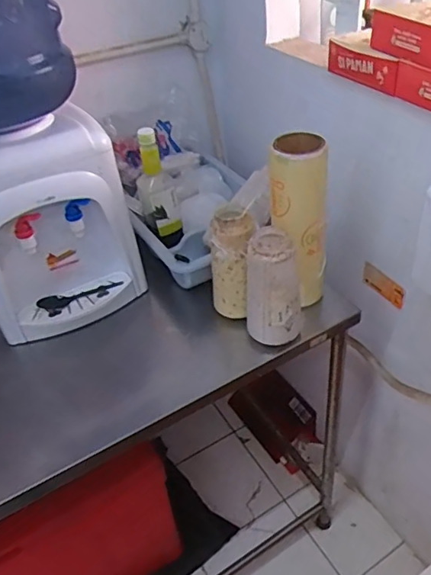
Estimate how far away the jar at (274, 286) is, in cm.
87.8
